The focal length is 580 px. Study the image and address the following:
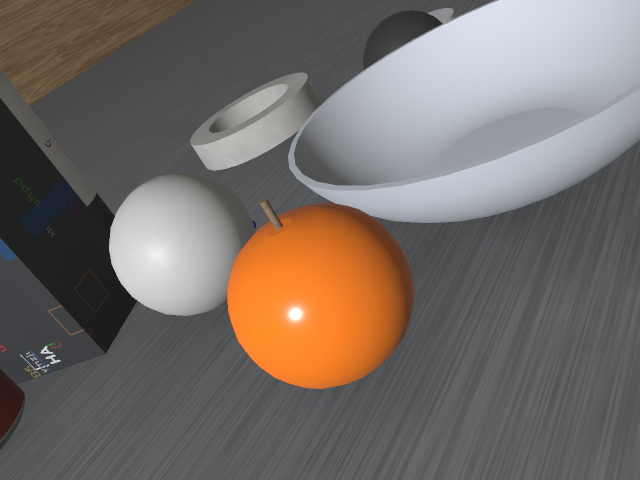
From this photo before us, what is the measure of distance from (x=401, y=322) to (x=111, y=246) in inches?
5.57

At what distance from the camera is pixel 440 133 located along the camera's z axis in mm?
302

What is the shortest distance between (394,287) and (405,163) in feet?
0.442

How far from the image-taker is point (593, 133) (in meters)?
0.167

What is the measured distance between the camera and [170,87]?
3.322 feet

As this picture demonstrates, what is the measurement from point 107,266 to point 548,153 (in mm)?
239

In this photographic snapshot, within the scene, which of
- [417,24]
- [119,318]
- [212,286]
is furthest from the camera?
[417,24]

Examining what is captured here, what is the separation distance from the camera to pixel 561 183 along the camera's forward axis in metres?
0.188

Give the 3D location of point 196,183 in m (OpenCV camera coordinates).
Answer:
(-0.054, -0.025, 0.253)

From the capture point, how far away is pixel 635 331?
0.509ft

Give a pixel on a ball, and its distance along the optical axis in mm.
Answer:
(179,242), 237 mm

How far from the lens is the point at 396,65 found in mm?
317

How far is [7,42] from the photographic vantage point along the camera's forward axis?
3.236 m

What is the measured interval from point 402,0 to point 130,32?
3607 millimetres

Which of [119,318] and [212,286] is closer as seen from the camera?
[212,286]

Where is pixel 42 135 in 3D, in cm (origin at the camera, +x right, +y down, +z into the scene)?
(-18.4, -6.9, 38.1)

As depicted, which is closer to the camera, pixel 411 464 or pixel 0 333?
pixel 411 464

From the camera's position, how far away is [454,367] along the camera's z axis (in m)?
0.176
